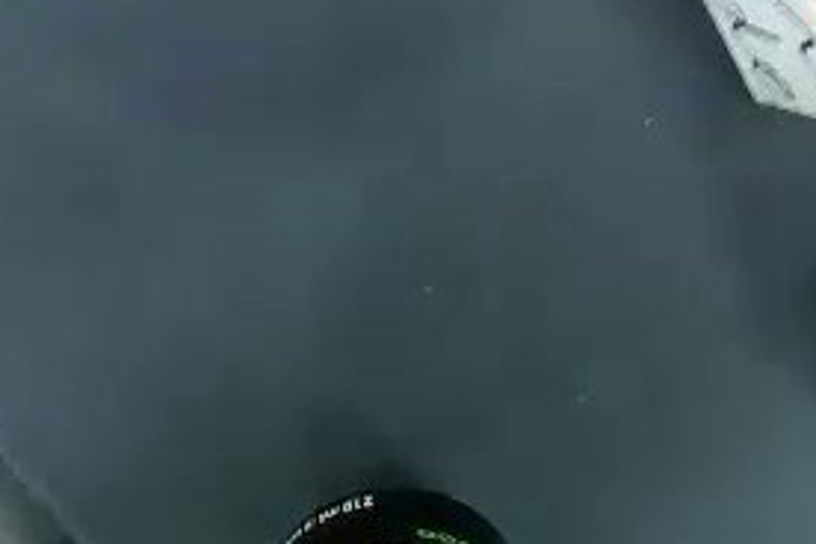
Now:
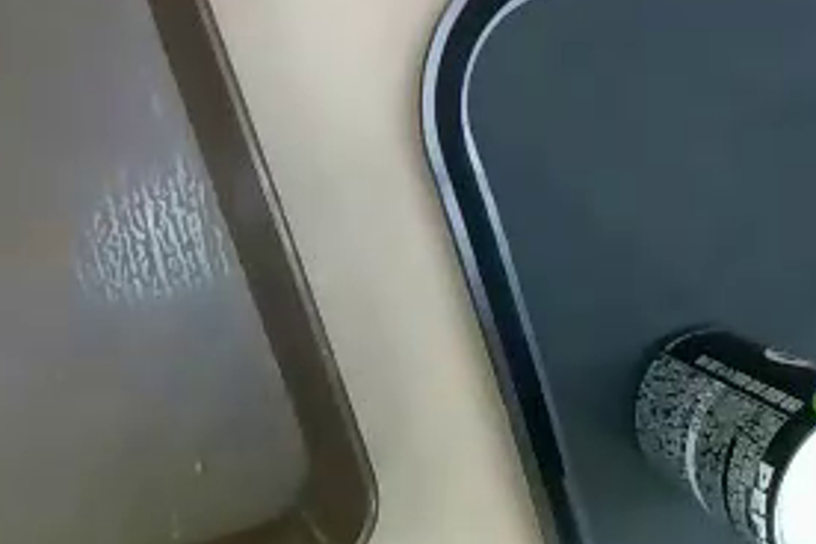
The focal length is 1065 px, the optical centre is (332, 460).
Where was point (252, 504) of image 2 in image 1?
out of view
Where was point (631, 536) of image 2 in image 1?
out of view
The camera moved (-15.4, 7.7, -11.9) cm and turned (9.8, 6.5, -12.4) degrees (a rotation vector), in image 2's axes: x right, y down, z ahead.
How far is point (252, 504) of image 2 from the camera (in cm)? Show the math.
In image 1: out of view, so can't triangulate
Depth ≈ 35.0 cm
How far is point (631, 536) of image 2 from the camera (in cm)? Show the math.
In image 1: out of view, so can't triangulate
Depth ≈ 36.0 cm
